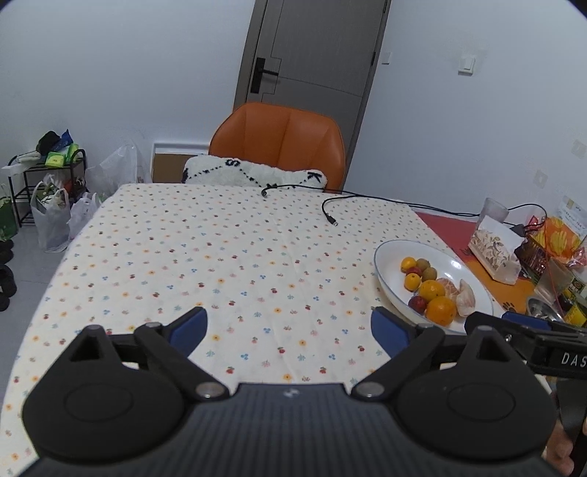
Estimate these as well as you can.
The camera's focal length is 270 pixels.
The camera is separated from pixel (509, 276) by 460 mm.
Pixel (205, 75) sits 1370 mm from the camera.
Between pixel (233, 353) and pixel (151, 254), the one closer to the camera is pixel (233, 353).
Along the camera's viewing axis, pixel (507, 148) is 747 mm out.
